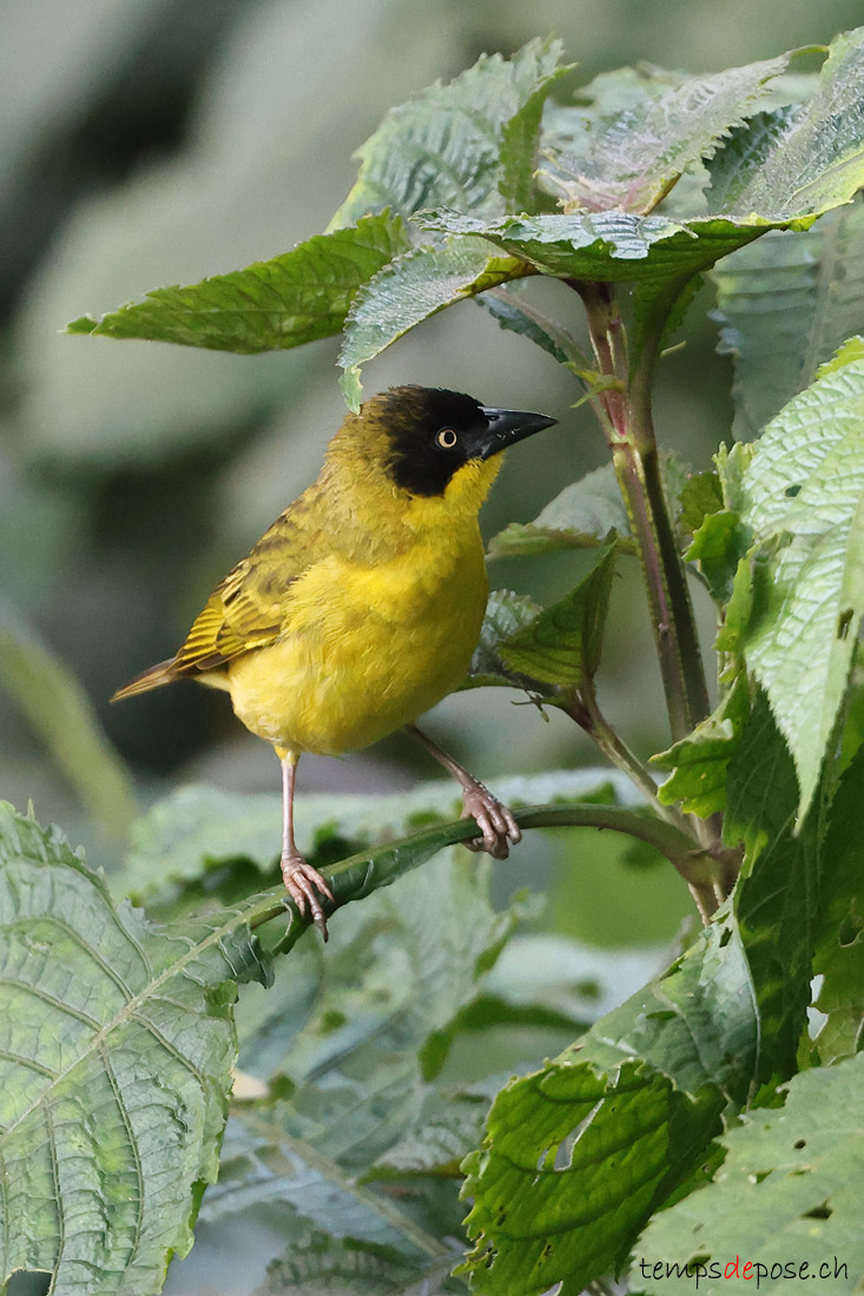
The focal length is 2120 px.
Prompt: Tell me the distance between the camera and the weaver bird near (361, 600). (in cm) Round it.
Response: 50cm

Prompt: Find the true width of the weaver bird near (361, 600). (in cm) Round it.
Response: 6cm

